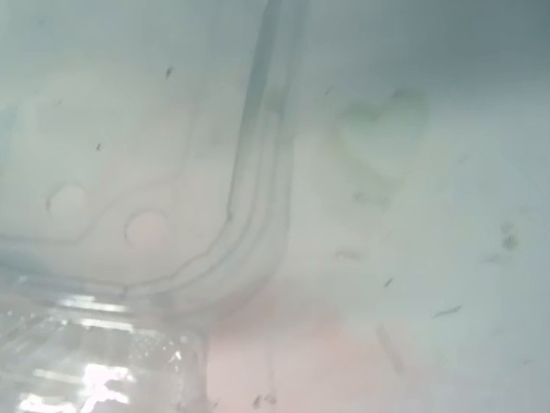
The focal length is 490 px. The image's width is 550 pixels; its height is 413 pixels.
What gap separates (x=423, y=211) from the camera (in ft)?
0.689

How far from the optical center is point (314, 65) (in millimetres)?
221

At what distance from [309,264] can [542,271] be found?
0.082 meters

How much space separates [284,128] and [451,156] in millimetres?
65

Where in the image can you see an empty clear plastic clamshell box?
[0, 86]

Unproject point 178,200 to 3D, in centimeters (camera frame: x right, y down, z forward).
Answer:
(-4.5, -0.2, 22.4)

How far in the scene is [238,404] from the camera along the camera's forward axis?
0.212 meters

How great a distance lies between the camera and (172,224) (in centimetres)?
22.4

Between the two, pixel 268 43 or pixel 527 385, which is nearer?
pixel 527 385

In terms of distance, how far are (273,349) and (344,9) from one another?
13.6 centimetres

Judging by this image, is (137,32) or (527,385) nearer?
(527,385)

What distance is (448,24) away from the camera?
0.215 metres

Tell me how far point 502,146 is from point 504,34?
0.040 meters

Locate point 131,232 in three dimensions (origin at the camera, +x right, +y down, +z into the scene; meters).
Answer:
(-0.068, 0.012, 0.226)

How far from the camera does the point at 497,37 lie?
212 mm

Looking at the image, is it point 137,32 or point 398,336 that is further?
point 137,32

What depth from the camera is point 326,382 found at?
0.209 metres

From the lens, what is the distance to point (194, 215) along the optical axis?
222 millimetres
